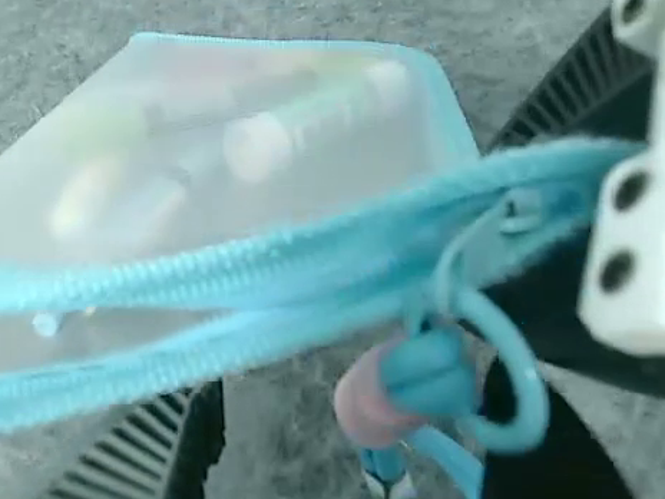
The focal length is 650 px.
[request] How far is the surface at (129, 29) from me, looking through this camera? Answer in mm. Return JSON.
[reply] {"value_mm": 308}
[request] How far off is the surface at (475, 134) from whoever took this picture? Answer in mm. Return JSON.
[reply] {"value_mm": 250}
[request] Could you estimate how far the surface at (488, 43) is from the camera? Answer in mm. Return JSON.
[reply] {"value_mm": 275}
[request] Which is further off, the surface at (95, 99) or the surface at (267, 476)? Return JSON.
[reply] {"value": "surface at (95, 99)"}
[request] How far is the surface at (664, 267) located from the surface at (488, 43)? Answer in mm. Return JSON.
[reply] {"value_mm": 225}
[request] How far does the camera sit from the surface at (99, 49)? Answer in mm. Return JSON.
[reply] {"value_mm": 303}
